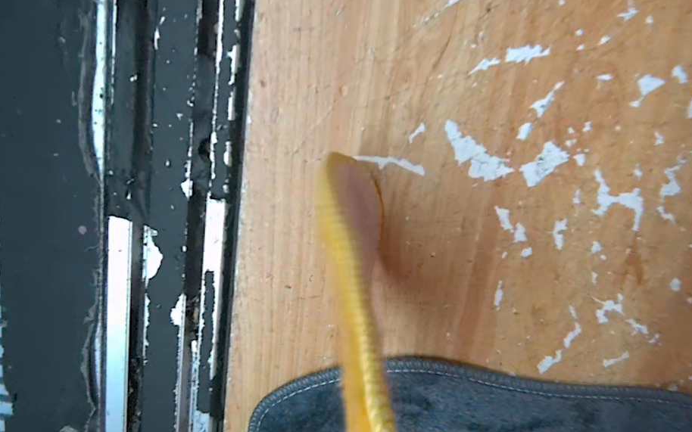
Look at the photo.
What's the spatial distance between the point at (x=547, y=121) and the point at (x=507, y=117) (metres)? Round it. About 0.02 meters.
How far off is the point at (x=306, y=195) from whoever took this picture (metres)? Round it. It's about 0.26 meters away.
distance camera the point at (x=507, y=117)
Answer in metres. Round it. Estimated at 0.25 meters.
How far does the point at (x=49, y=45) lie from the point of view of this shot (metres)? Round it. The camera is 0.27 meters from the point at (x=49, y=45).
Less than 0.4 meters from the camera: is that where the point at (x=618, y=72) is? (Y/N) Y
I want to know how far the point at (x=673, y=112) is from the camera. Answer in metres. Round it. It's 0.24 meters away.
